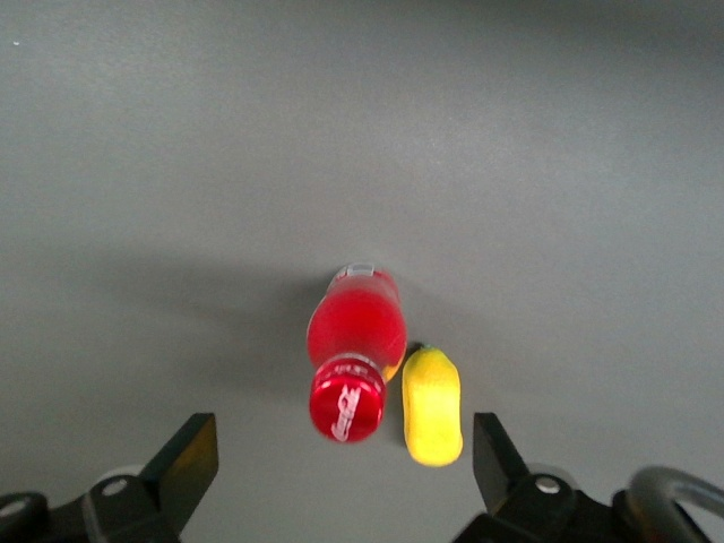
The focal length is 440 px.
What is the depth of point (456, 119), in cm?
30.3
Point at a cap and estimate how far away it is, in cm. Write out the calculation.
Location: (347, 387)
Endpoints: (347, 358), (347, 441)
Apparent size = 441 - 358 = 83 px
Physical size ≈ 2.8 cm
Distance from the camera = focal length × physical size / apparent size = 440 × 2.8 / 83 = 14.8 cm
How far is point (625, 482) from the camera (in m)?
0.35
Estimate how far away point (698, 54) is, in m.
0.30
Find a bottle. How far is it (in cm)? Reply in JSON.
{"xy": [355, 333], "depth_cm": 18.0}
